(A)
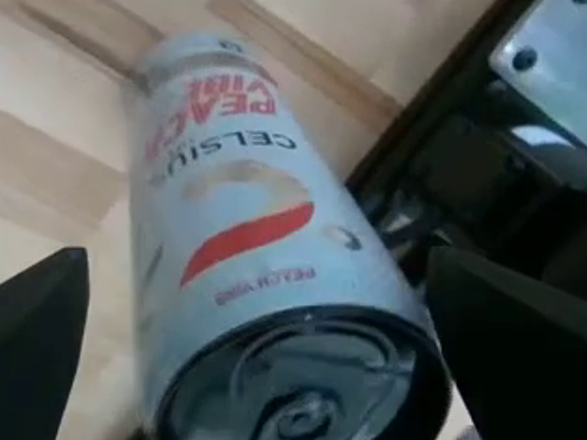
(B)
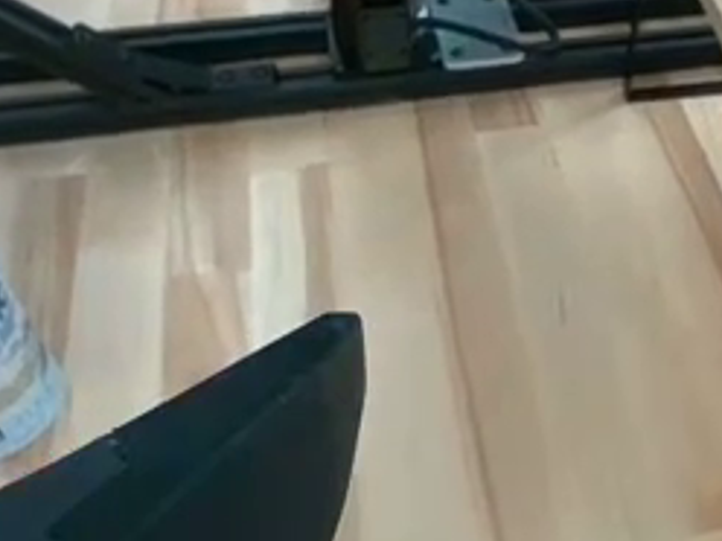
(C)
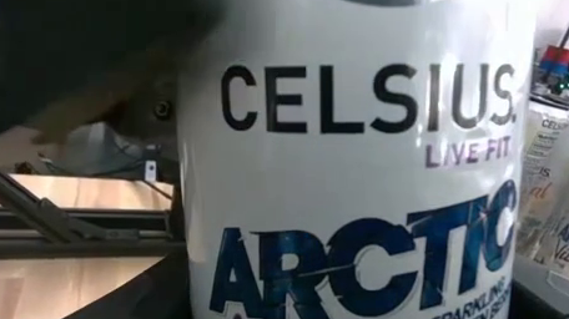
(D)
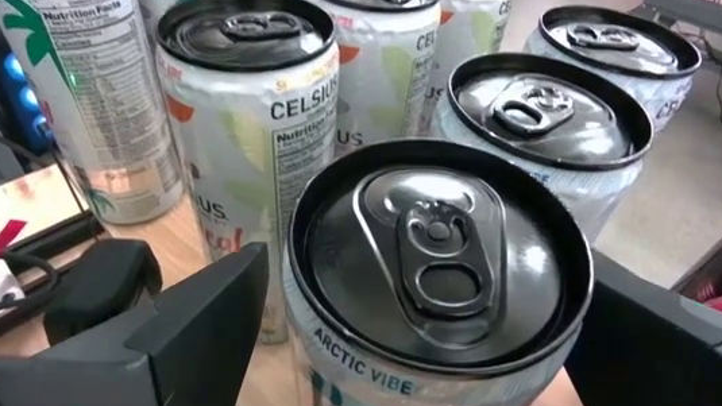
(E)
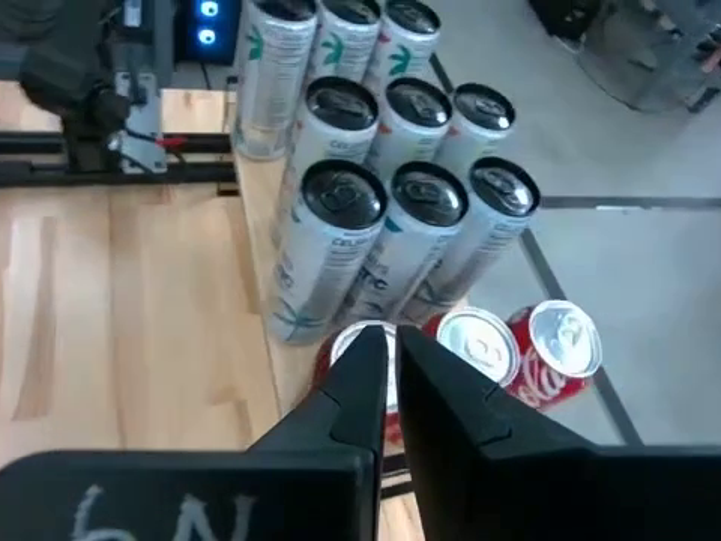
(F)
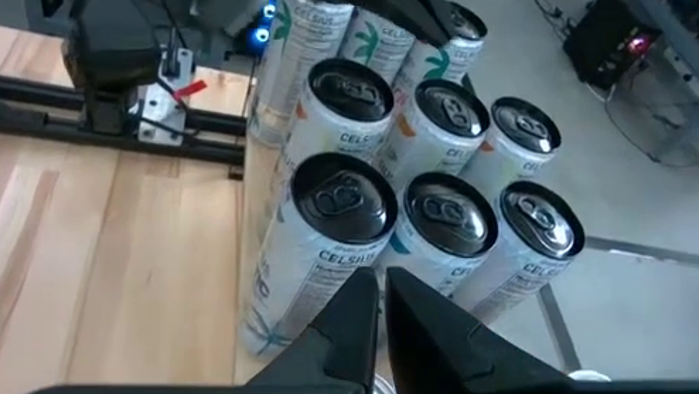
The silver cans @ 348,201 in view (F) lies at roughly 219 millimeters from the camera.
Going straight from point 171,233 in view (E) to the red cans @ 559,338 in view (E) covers 460 millimeters.
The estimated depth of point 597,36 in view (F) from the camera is 3118 millimeters.
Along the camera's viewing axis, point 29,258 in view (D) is 393 millimeters out.
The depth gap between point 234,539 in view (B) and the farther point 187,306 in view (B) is 428 millimeters.
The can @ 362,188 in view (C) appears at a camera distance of 55 millimeters.
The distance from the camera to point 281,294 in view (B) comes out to 507 millimeters.
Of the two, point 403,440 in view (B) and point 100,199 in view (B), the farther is point 100,199 in view (B).
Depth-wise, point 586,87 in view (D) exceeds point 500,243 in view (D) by 43 millimeters.
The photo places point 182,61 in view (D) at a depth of 120 millimeters.
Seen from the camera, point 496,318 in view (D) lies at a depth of 75 millimeters.
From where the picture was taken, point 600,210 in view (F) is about 2310 millimeters away.
